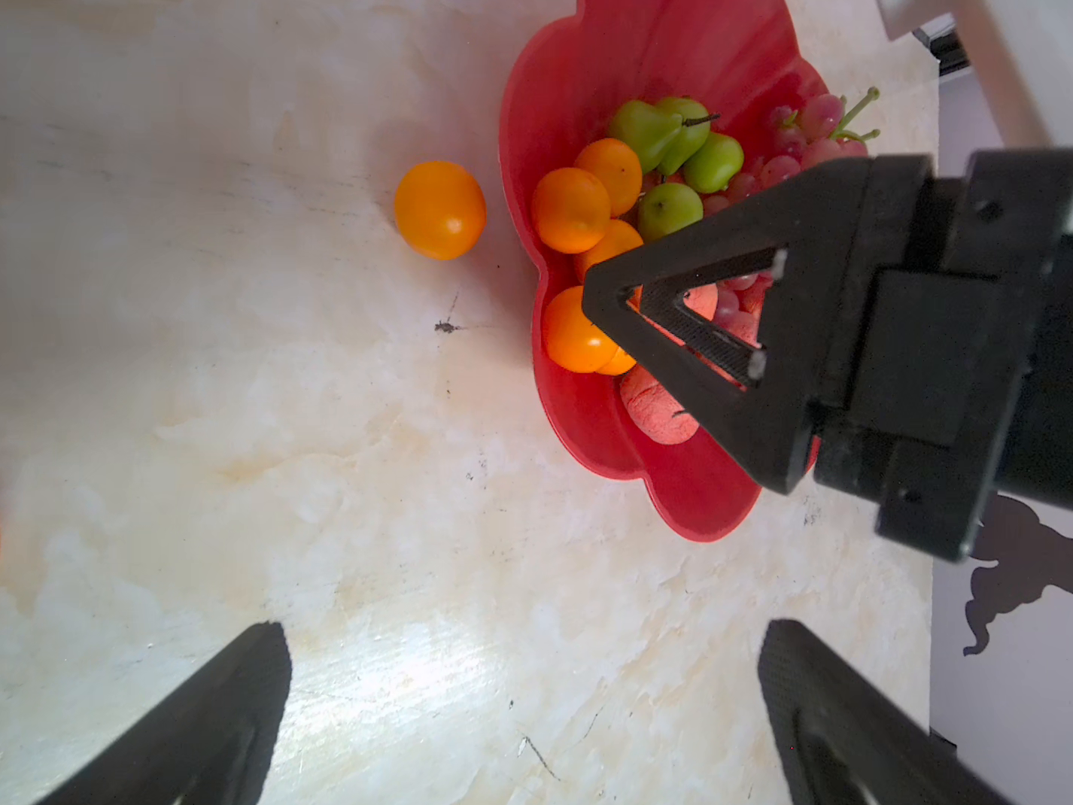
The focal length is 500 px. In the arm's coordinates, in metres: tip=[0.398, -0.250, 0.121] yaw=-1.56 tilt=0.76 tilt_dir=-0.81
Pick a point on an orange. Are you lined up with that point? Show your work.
Orange: at (439, 205)
Spot straight below the gripper: (343, 527)
Error right in the image ≈ 0.023 m
Error up in the image ≈ 0.106 m
Image right, in the arm's axes = (cos(yaw), sin(yaw)) = (cos(-1.56), sin(-1.56)) = (0.011, -1.000)
Image up, in the arm's axes = (-sin(yaw), cos(yaw)) = (1.000, 0.011)
Move = error right × image right + error up × image up = 0.023 × (0.011, -1.000) + 0.106 × (1.000, 0.011) = (0.106, -0.022) m
Target = tip + move = (0.398, -0.250) + (0.106, -0.022) = (0.504, -0.272) m
Length of the move = √(0.106² + (-0.022)²) = 0.108 m
Lined up (within 0.02 m)? 0.108 ≥ 0.02, so no
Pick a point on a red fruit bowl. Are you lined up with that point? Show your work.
Red fruit bowl: at (680, 25)
Spot straight below the gripper: (343, 527)
Error right in the image ≈ 0.146 m
Error up in the image ≈ 0.206 m
Image right, in the arm's axes = (cos(yaw), sin(yaw)) = (cos(-1.56), sin(-1.56)) = (0.011, -1.000)
Image up, in the arm's axes = (-sin(yaw), cos(yaw)) = (1.000, 0.011)
Move = error right × image right + error up × image up = 0.146 × (0.011, -1.000) + 0.206 × (1.000, 0.011) = (0.208, -0.144) m
Target = tip + move = (0.398, -0.250) + (0.208, -0.144) = (0.606, -0.394) m
Length of the move = √(0.208² + (-0.144)²) = 0.253 m
Lined up (within 0.02 m)? 0.253 ≥ 0.02, so no
